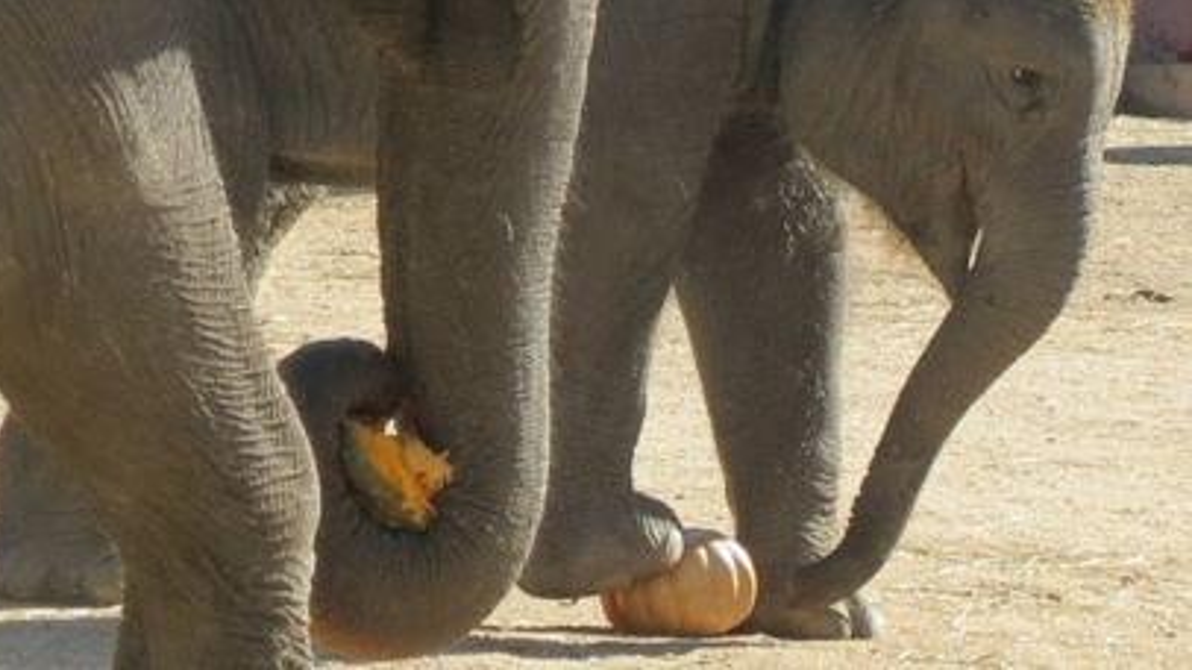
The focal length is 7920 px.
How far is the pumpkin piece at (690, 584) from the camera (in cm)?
1240.2
